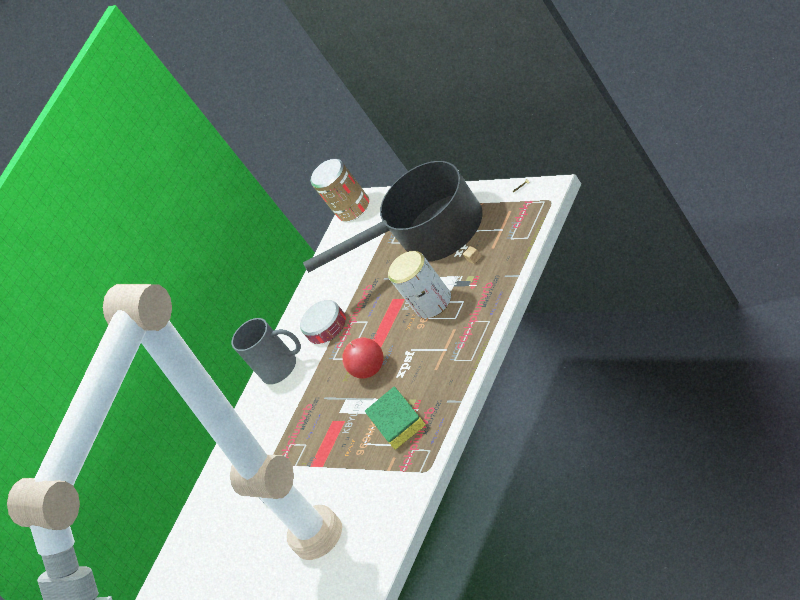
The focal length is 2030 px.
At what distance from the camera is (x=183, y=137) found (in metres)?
4.021

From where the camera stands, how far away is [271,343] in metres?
3.727

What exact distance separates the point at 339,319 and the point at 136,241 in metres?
0.450

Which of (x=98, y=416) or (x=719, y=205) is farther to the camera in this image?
(x=719, y=205)

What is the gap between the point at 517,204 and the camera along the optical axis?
3.753 metres

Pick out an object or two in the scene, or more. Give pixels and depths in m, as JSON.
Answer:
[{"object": "mug", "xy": [265, 350], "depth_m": 3.721}]

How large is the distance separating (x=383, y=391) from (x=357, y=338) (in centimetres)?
11.0

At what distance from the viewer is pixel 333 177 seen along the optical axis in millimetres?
3913

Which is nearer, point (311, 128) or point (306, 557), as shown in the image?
point (306, 557)

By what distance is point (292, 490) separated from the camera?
131.81 inches

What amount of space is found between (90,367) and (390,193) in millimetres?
946

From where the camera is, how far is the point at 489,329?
356.5 centimetres

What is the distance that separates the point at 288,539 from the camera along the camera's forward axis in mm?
3424

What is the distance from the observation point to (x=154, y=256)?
3.952m

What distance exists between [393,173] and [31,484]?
2.277 metres

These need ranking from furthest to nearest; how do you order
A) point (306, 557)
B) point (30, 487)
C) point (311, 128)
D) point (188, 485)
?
point (311, 128) → point (188, 485) → point (306, 557) → point (30, 487)

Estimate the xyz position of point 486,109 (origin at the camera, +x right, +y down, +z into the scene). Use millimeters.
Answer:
(169, -372, 3958)

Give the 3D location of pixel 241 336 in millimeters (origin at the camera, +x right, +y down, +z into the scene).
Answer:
(-295, 68, 3771)
